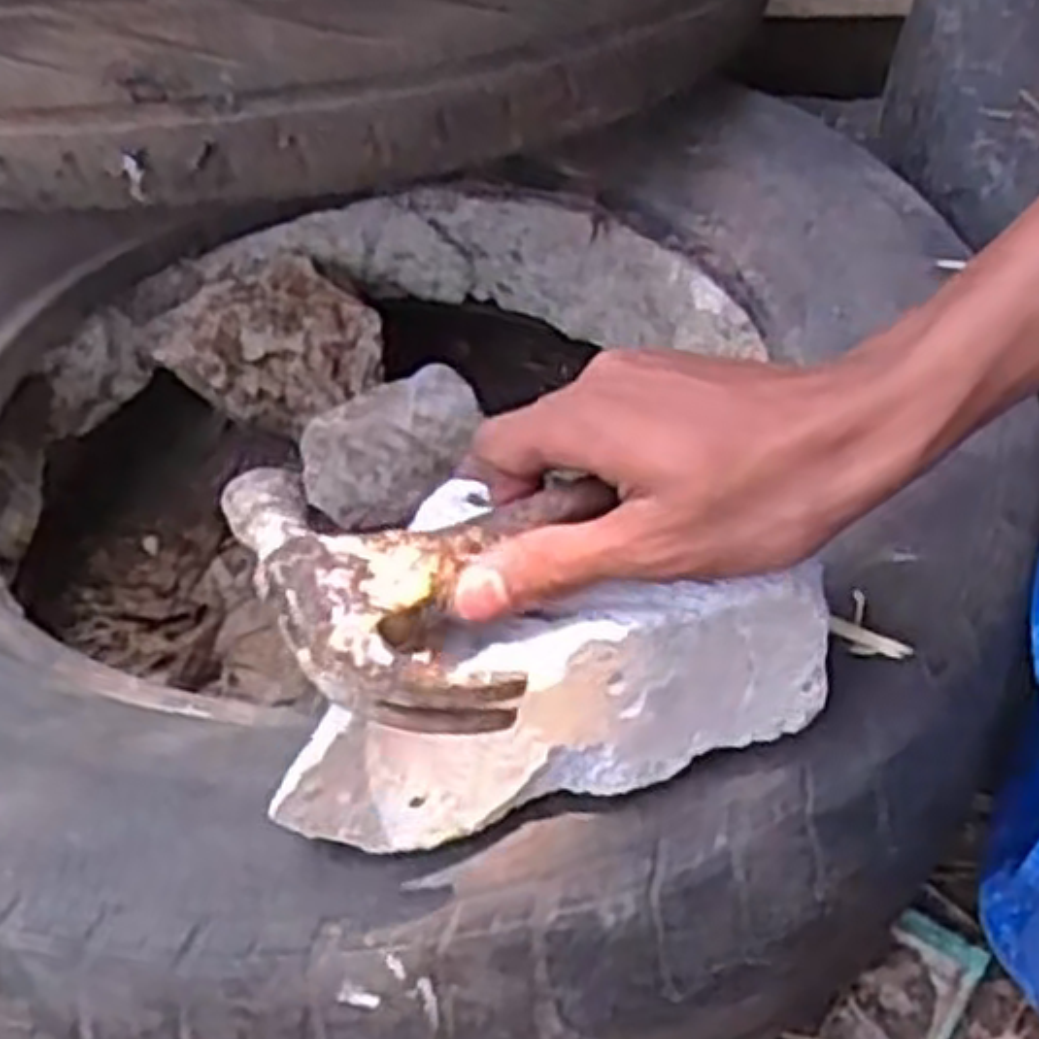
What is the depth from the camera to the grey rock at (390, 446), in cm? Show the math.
Edges: (304, 495), (482, 411)
Physical size across the line of sight: about 11.2 cm
Size in the image = sqrt((482 - 304)^2 + (495 - 411)^2) = 197 px
Focal length: about 1360 px
Distance = focal length * physical size / size in the image = 1360 * 11.2 / 197 = 77.3 cm
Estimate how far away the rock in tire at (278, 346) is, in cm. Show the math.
Edges: (198, 396), (356, 293)
Physical size across the line of sight: about 11.0 cm
Size in the image = sqrt((356 - 198)^2 + (396 - 293)^2) = 189 px
Distance = focal length * physical size / size in the image = 1360 * 11.0 / 189 = 79.2 cm
